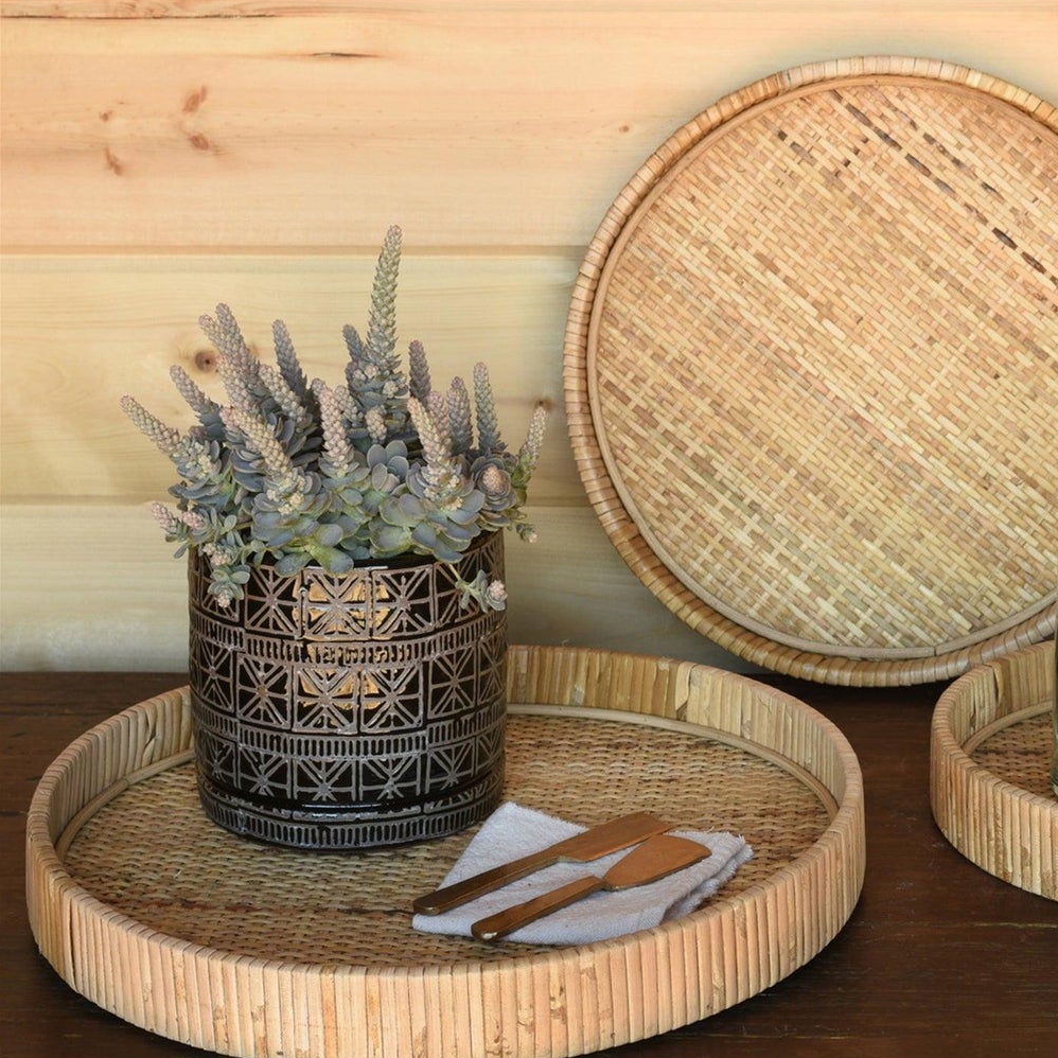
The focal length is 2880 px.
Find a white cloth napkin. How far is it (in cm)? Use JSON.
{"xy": [586, 912], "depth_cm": 161.7}
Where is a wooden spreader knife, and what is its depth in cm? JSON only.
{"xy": [546, 857], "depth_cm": 166.5}
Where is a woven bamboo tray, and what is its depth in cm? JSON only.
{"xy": [352, 913], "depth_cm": 163.7}
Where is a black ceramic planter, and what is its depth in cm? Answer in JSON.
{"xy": [350, 703], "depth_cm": 166.4}
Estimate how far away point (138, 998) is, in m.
1.52
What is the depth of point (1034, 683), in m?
1.88
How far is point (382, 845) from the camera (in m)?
1.71
